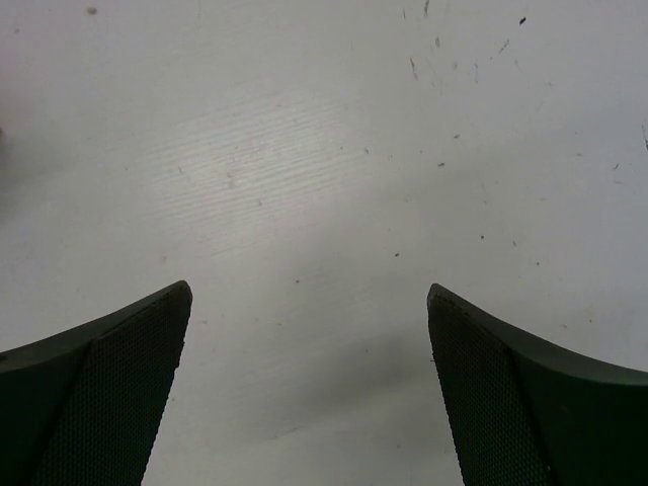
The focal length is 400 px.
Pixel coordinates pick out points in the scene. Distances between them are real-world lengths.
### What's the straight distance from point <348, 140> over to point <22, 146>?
approx. 230 mm

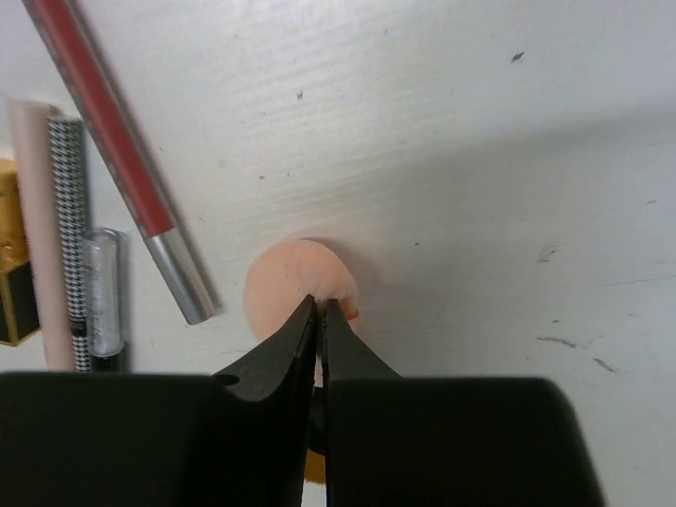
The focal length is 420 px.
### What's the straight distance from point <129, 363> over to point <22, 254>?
approx. 67 mm

